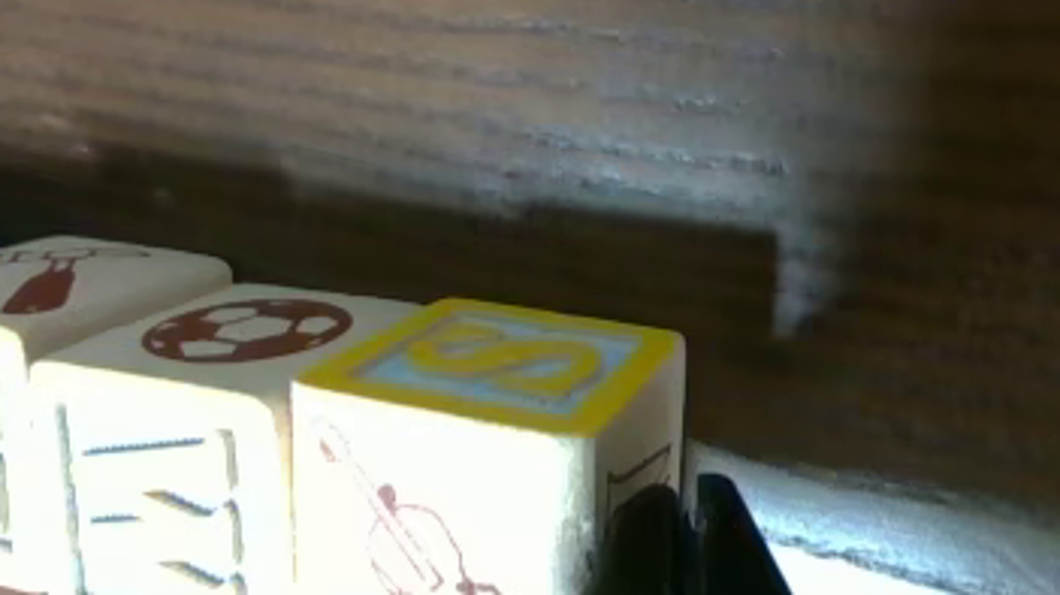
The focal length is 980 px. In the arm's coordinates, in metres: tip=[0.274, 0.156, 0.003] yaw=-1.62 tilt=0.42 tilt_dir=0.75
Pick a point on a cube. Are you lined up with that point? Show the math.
Cube: at (481, 430)
Where the gripper would land: (699, 499)
Offset right in the picture ≈ -0.010 m
Offset up in the picture ≈ 0.019 m
Picture right, in the arm's axes = (cos(yaw), sin(yaw)) = (cos(-1.62), sin(-1.62)) = (-0.049, -0.999)
Picture up, in the arm's axes = (-sin(yaw), cos(yaw)) = (0.999, -0.049)
Move = offset right × picture right + offset up × picture up = -0.010 × (-0.049, -0.999) + 0.019 × (0.999, -0.049) = (0.019, 0.009) m
Target = tip + move = (0.274, 0.156) + (0.019, 0.009) = (0.293, 0.165) m
Distance to move = √(0.019² + 0.009²) = 0.021 m
Lined up (within 0.02 m)? 0.021 ≥ 0.02, so no
